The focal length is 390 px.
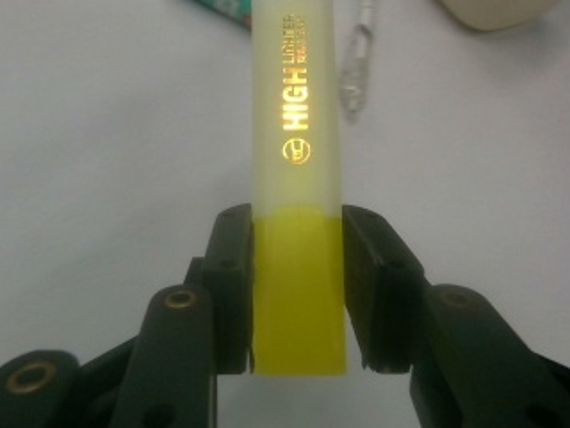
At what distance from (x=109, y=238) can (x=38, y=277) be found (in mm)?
29

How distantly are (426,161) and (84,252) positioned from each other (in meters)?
0.167

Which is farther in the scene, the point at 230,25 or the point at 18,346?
the point at 230,25

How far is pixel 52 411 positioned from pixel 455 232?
18.0 cm

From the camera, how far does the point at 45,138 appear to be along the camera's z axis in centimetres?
16.3

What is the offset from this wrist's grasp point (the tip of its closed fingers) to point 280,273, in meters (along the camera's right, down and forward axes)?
(-0.003, 0.006, -0.029)

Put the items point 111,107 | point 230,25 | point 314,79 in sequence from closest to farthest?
point 314,79 < point 111,107 < point 230,25

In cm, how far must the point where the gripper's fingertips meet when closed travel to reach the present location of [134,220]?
7.8

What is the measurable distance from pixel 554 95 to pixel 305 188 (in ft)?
0.784

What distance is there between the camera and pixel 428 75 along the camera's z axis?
0.764ft

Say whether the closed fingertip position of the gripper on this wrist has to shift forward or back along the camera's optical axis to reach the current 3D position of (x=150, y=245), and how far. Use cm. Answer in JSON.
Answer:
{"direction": "forward", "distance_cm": 4.0}

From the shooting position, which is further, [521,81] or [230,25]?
[521,81]

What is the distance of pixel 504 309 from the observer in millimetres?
177

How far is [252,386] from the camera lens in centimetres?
14.1

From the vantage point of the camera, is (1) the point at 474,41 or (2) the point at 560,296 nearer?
(2) the point at 560,296

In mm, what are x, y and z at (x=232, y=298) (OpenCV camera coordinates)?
(-10, 15, 70)

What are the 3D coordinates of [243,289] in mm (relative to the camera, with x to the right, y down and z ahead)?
(-8, 14, 70)

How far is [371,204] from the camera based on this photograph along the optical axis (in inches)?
7.31

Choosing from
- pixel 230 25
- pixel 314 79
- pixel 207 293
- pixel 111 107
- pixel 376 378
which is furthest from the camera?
pixel 230 25

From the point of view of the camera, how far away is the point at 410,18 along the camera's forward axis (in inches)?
9.97

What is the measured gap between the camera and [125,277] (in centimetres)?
14.6

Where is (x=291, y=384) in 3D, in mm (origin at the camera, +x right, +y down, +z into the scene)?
(2, 63, 144)

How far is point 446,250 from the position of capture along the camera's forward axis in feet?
0.602

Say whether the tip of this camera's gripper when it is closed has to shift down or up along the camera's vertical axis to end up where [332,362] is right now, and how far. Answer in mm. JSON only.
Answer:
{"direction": "down", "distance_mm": 25}

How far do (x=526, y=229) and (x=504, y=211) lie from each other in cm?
1.3

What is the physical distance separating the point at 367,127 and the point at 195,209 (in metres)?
0.101

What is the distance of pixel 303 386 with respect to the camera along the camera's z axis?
0.145 m
